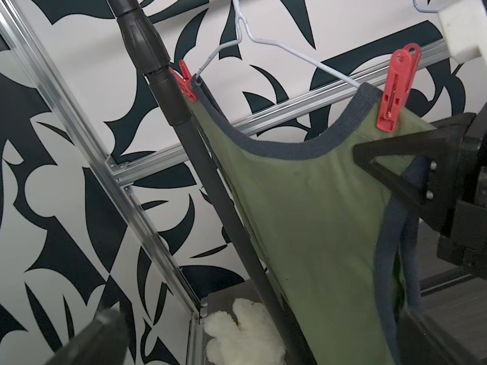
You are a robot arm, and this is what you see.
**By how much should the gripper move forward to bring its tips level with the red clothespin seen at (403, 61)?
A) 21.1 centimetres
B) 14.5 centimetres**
B

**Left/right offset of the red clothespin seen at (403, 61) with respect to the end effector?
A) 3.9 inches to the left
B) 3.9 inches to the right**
B

